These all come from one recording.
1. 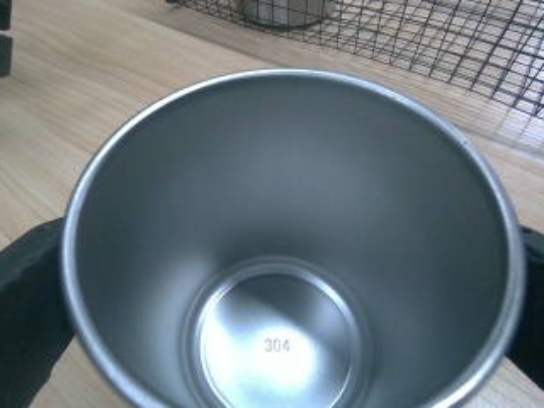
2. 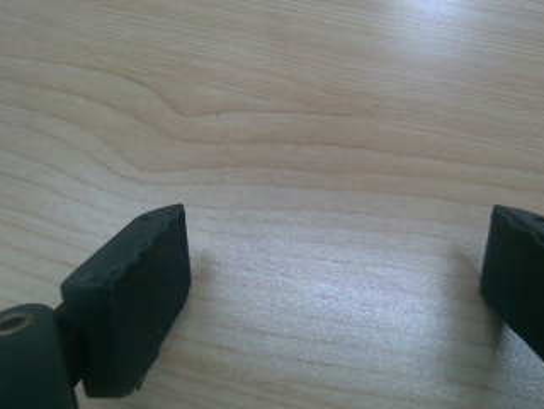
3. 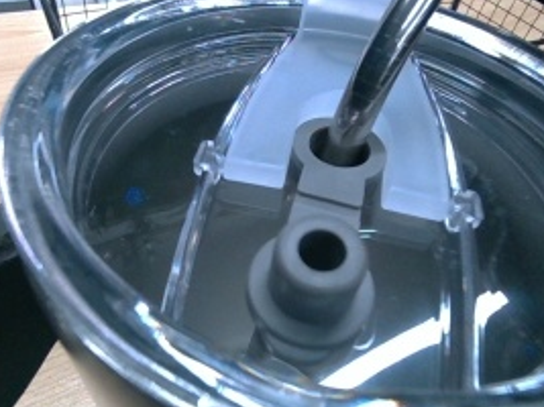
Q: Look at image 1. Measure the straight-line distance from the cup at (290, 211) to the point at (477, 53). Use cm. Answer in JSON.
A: {"value_cm": 24.5}
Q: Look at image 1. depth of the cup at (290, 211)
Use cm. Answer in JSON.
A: {"value_cm": 10.5}
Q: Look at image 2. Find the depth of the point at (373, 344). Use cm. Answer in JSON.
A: {"value_cm": 9.4}
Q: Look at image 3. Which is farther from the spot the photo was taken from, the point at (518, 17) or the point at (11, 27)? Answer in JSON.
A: {"value": "point at (518, 17)"}
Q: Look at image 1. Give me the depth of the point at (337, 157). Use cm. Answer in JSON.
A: {"value_cm": 9.5}
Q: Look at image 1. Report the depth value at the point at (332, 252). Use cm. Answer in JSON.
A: {"value_cm": 10.8}
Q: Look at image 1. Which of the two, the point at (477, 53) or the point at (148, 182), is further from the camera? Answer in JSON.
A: {"value": "point at (477, 53)"}
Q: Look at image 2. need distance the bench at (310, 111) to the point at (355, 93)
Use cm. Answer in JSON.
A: {"value_cm": 1.9}
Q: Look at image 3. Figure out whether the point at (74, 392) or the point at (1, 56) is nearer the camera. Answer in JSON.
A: {"value": "point at (74, 392)"}
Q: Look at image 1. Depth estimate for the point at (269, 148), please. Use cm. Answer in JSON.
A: {"value_cm": 9.6}
